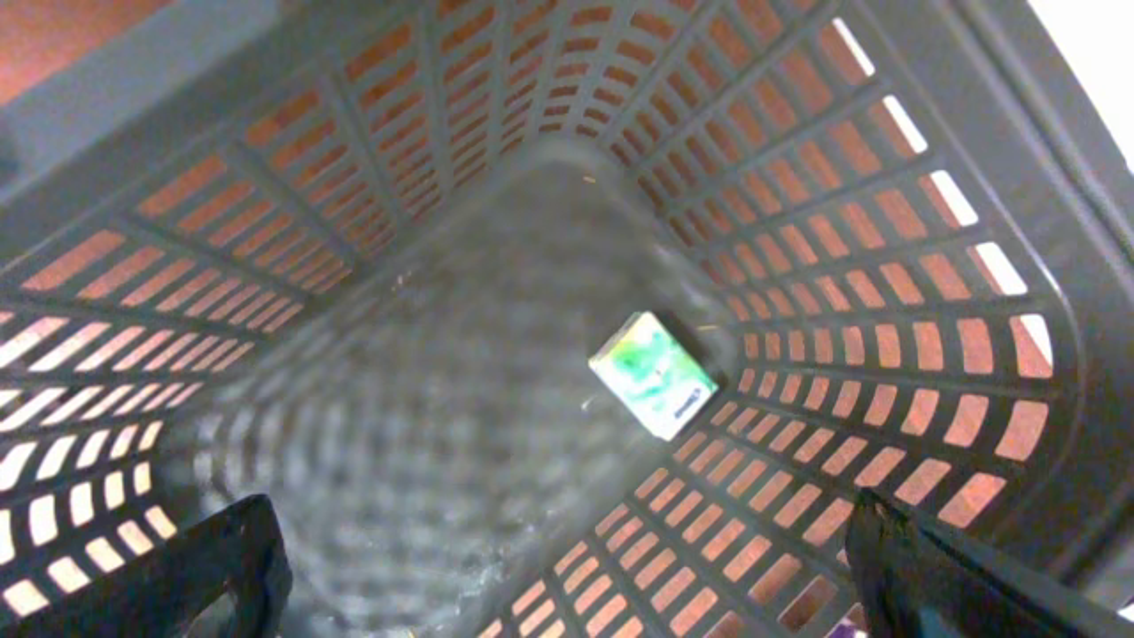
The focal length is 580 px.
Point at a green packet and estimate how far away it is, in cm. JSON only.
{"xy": [644, 364], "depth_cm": 37.9}
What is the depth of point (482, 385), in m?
0.385
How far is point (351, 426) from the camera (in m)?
0.368
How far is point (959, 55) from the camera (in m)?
0.187
